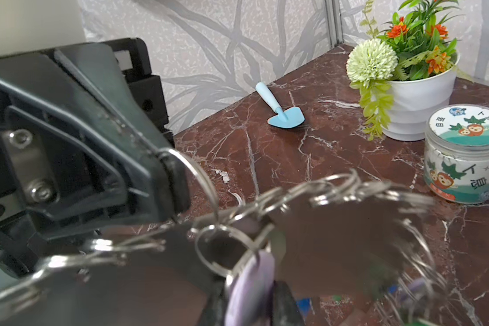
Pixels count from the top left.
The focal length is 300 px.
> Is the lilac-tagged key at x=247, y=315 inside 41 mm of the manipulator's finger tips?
yes
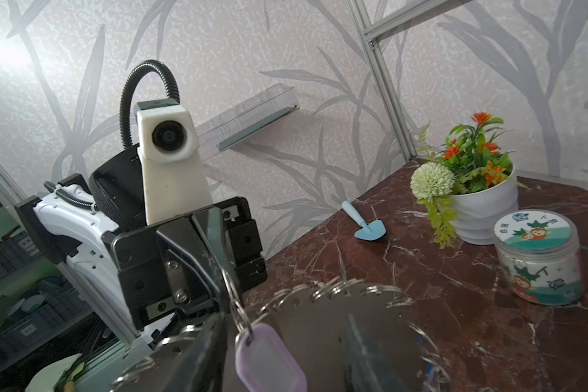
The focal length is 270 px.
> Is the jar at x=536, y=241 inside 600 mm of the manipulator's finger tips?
yes
